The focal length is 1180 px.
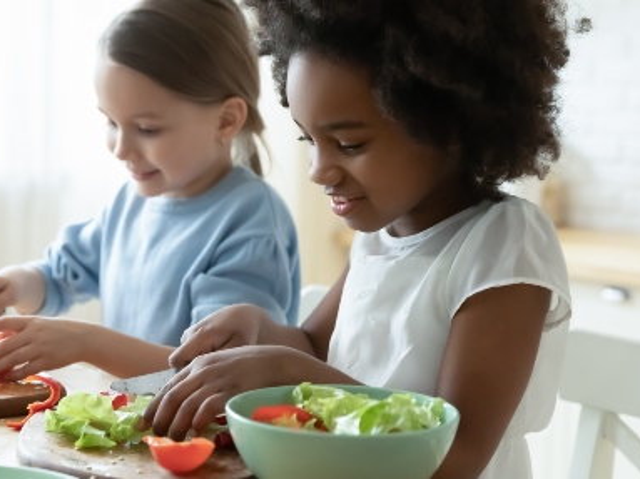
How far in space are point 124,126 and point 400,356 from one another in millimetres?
731

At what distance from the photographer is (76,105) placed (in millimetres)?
2808

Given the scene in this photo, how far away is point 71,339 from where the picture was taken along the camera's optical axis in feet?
4.35

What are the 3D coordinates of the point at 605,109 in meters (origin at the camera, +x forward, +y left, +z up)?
(3.26, -0.79, 0.36)

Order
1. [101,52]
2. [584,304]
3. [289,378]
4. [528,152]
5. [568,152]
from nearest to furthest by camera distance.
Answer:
[289,378], [528,152], [101,52], [584,304], [568,152]

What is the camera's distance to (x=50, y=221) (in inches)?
110

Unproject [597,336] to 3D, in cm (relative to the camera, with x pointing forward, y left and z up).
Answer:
(138, -32, -11)

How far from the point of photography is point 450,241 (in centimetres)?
121

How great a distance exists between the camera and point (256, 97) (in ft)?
6.25

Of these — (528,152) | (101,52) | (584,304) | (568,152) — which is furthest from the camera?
(568,152)

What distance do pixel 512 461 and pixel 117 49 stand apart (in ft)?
2.97

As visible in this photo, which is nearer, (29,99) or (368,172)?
(368,172)

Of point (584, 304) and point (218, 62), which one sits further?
point (584, 304)

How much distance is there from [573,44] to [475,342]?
228cm

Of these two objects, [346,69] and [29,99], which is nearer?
[346,69]

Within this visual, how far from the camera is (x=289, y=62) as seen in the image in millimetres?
1240

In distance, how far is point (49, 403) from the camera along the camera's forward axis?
112cm

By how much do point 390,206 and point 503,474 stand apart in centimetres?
29

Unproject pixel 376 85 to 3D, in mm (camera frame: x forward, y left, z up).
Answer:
(1132, -55, 148)

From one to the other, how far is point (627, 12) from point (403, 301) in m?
2.22

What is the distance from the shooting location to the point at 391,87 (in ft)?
3.66

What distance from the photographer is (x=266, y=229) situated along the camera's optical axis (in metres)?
1.77

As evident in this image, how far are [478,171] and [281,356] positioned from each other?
0.33 meters
